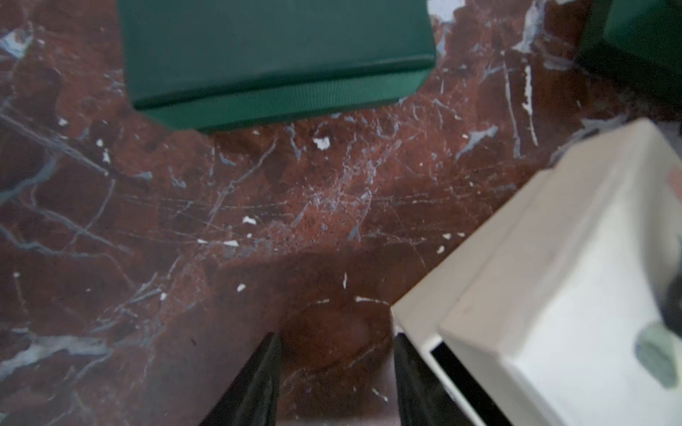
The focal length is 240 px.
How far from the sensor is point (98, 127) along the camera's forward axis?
0.310ft

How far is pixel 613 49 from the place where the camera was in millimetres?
91

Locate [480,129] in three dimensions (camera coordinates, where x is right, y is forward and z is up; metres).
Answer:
(0.061, 0.103, 0.034)

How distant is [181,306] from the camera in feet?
0.316

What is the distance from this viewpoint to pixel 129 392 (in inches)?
3.76

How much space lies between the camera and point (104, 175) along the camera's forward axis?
0.095 m

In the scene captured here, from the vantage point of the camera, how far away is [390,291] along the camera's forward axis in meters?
0.101

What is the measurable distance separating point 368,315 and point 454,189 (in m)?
0.063

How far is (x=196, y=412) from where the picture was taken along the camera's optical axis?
97 mm

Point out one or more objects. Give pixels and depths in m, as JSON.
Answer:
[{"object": "lid", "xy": [553, 295], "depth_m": 0.054}]

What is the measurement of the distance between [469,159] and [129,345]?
0.157 metres

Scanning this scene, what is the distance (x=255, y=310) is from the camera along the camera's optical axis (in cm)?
9.8

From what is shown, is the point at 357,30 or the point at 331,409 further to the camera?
the point at 331,409

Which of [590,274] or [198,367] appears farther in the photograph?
[198,367]

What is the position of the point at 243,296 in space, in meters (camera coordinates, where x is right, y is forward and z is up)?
(-0.039, 0.098, -0.032)

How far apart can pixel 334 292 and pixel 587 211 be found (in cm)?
8.3

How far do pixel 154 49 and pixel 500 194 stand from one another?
0.424 feet

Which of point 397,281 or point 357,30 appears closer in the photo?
point 357,30
